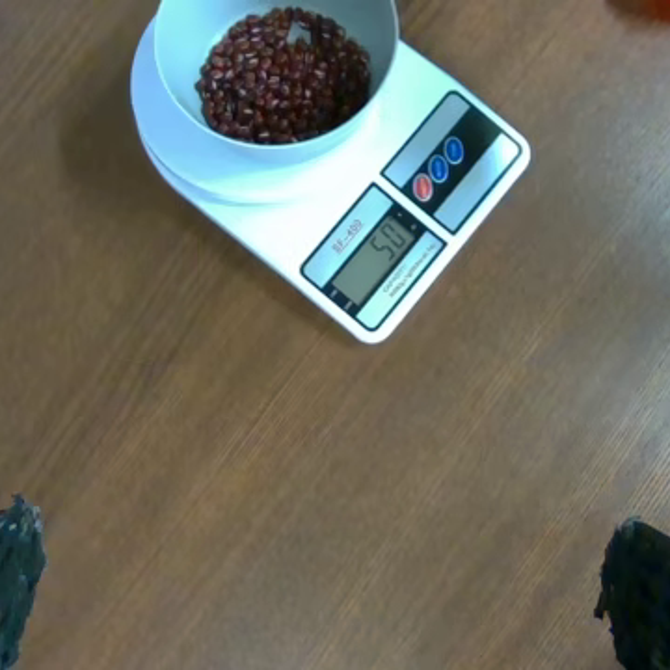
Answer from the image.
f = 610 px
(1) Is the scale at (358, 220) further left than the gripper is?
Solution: No.
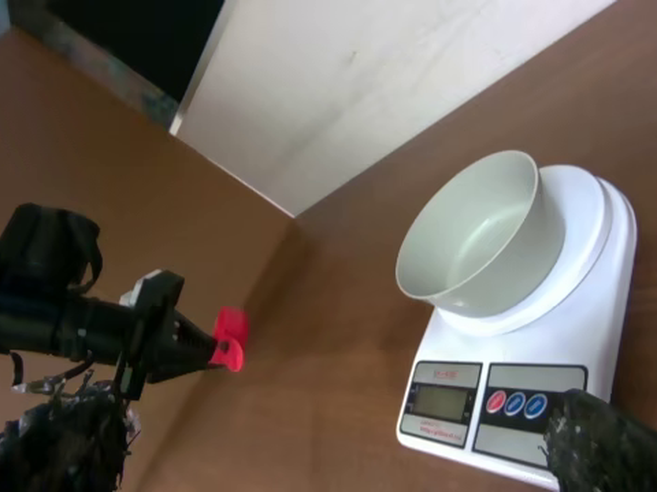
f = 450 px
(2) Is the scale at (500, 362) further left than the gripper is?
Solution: No.
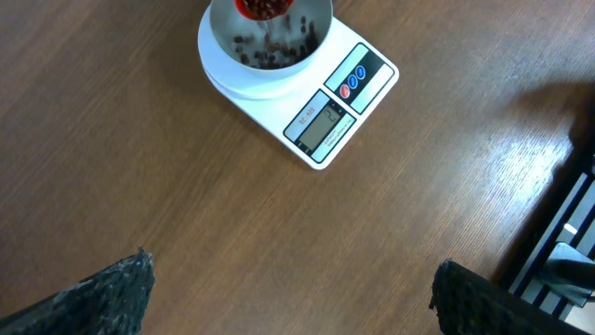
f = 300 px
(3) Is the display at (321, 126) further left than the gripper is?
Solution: No.
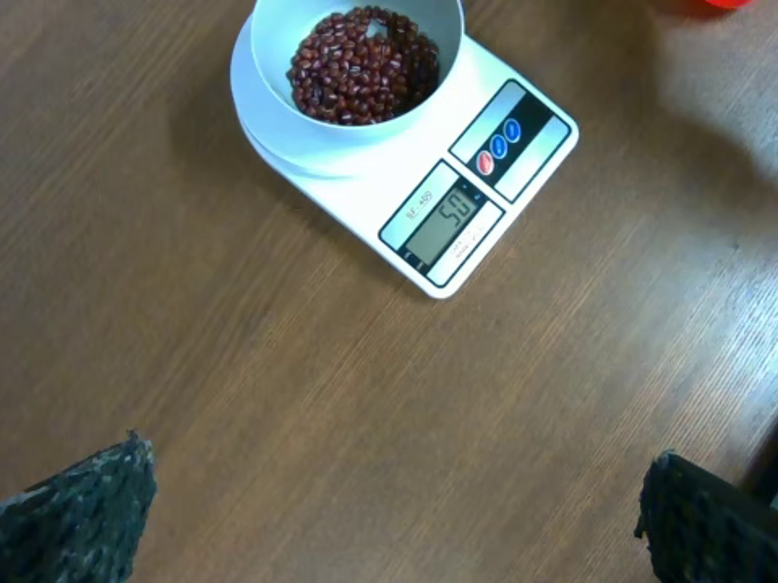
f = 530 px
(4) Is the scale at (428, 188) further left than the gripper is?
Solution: No.
